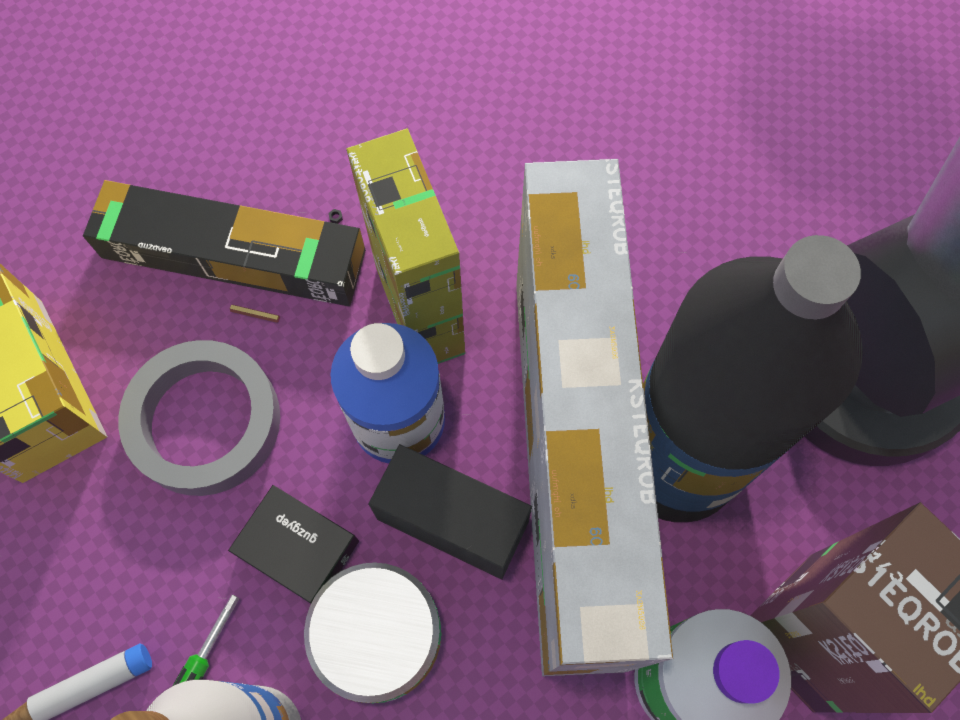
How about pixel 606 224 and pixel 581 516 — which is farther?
pixel 606 224

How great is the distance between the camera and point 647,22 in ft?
2.634

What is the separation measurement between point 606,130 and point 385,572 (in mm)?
386

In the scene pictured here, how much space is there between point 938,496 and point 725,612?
0.749ft

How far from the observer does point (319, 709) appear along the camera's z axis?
622 millimetres

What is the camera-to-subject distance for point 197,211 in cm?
70.3

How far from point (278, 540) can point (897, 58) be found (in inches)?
24.21

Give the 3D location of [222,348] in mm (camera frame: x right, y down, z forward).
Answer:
(-181, -8, 681)

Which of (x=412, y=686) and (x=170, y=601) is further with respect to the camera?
(x=170, y=601)

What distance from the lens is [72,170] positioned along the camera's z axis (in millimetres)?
759

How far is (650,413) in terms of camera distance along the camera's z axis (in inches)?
21.04

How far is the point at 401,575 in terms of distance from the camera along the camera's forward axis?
61.6 cm

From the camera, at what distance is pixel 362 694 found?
59.2 centimetres

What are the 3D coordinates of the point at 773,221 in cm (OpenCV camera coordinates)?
(22.4, -10.6, 73.9)

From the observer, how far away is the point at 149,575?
652 mm

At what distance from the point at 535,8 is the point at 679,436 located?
17.83 inches

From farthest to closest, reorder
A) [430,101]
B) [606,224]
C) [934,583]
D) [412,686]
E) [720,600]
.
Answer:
1. [430,101]
2. [720,600]
3. [412,686]
4. [606,224]
5. [934,583]
